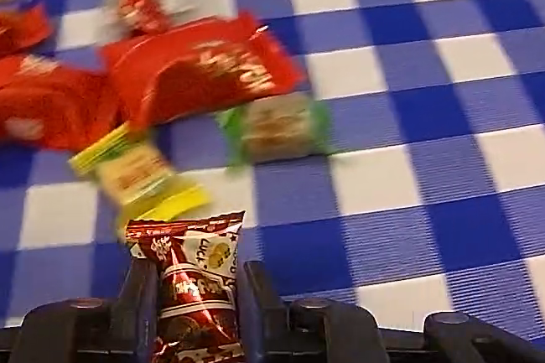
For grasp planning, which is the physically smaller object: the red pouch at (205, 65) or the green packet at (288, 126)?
The green packet.
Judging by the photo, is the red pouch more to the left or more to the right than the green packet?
Left.
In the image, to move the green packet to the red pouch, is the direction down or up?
Up.
